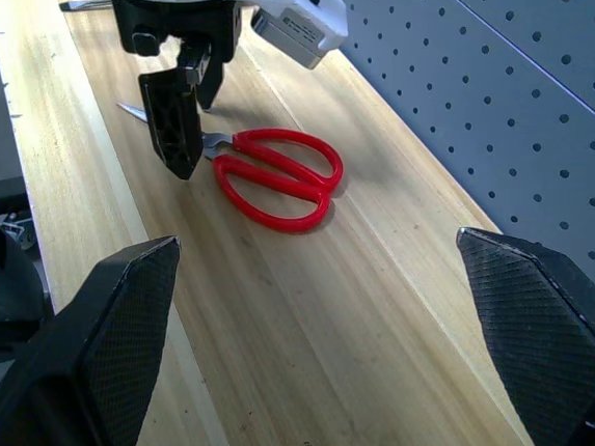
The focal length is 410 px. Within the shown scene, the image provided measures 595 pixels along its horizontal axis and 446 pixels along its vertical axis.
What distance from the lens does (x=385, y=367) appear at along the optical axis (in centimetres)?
22.1

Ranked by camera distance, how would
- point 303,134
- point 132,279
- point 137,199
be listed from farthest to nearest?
point 303,134 > point 137,199 > point 132,279

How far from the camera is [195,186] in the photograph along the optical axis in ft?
0.863

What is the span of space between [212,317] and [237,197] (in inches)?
3.20

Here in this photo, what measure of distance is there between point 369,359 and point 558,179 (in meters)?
0.178

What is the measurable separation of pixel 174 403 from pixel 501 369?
147mm

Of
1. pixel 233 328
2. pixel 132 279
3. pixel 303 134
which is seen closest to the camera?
pixel 132 279

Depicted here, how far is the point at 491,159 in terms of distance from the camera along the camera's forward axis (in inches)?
12.33

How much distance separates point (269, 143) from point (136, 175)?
0.101 meters

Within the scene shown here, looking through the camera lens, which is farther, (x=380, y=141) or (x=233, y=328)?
(x=380, y=141)

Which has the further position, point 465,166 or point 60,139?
point 465,166

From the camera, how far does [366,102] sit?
0.373 meters

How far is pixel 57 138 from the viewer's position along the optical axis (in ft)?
0.846

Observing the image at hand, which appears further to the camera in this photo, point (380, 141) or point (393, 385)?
point (380, 141)

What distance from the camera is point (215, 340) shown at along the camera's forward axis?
205mm

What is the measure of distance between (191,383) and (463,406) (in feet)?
0.467

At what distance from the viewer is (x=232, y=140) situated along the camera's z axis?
295 millimetres

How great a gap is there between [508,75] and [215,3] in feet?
0.668

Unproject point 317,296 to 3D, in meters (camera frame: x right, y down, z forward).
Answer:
(0.011, 0.042, 0.236)

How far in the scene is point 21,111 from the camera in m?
0.264

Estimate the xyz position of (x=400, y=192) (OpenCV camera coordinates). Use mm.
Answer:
(77, -23, 310)

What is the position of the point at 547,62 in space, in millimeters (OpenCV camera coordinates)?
(157, -101, 259)

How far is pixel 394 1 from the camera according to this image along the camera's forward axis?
345 millimetres
